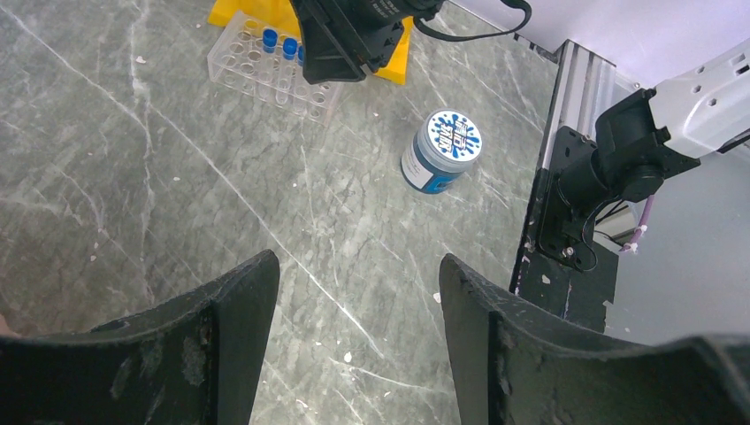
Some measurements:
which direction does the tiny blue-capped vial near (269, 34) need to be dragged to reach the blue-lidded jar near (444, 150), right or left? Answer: Right.
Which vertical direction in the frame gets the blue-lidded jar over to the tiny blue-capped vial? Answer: Up.
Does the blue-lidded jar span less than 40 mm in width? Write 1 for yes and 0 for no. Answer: 0
